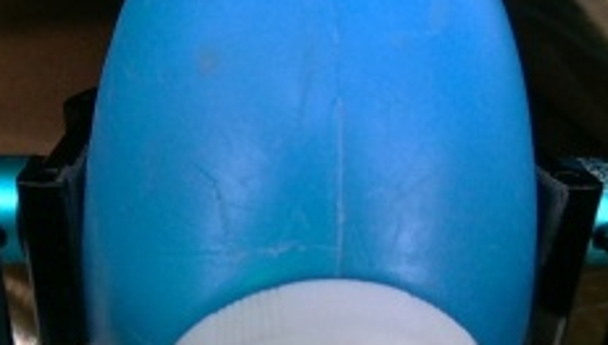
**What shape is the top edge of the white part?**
A rounded arch

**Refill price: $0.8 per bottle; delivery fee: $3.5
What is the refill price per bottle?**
The refill price is $0.8 per bottle.

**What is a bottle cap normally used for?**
It closes a bottle so the contents don't spill out.

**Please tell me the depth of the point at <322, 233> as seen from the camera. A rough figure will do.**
7cm

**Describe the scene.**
A scuffed blue plastic bottle with a white cap fills most of the view. Black gripper parts with teal pieces are on its left and right. The background is dark and brownish.

